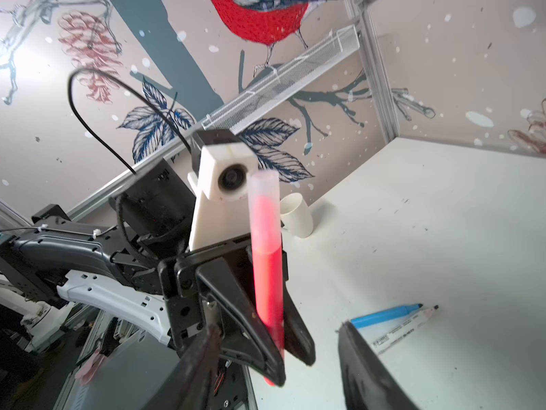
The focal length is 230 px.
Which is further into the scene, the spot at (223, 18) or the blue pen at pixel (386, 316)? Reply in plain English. Between the blue pen at pixel (386, 316) and the spot at (223, 18), the one that lies farther from the camera is the spot at (223, 18).
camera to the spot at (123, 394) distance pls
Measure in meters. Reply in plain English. From the lens, the spot at (123, 394) is about 0.574 m away.
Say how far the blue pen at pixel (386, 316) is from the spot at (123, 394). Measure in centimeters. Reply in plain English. The actual distance between the blue pen at pixel (386, 316) and the spot at (123, 394) is close to 64.4 cm.
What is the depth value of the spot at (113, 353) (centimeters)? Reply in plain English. From the viewpoint of this photo, the spot at (113, 353) is 71.3 cm away.
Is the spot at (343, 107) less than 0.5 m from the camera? no
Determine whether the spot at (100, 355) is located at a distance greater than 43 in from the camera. no
